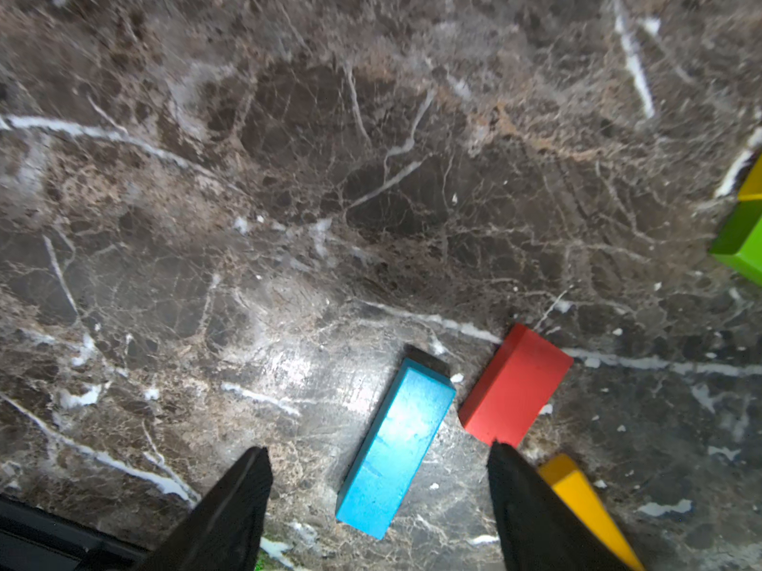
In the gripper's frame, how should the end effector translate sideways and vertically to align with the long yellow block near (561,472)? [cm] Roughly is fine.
11 to the right, then 9 down
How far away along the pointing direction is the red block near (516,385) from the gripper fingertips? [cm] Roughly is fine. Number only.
6
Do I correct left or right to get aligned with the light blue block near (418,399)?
right
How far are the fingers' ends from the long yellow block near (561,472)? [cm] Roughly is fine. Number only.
14
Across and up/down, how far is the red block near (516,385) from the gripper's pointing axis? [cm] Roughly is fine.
7 to the right, then 3 down
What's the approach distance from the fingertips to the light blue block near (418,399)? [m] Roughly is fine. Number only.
0.06
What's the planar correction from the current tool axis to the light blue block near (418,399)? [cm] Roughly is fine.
2 to the right, then 4 down
